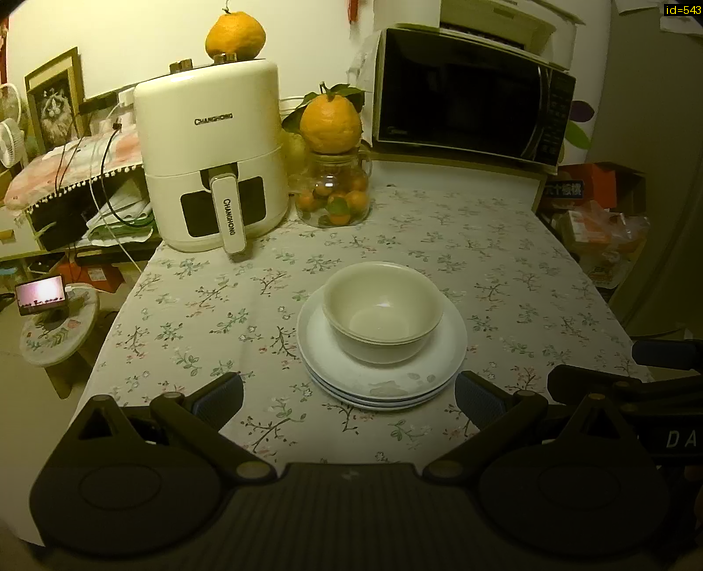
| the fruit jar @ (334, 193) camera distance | 55.2 cm. |
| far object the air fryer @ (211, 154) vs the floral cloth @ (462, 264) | The floral cloth. |
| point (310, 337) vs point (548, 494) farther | Point (310, 337). |
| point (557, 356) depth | 36.5 cm. |
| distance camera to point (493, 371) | 35.0 cm. |
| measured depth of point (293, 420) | 30.1 cm. |
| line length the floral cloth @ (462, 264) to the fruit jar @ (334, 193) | 24.9 cm. |
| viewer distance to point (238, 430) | 28.8 cm. |
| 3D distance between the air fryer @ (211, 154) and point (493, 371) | 46.6 cm. |
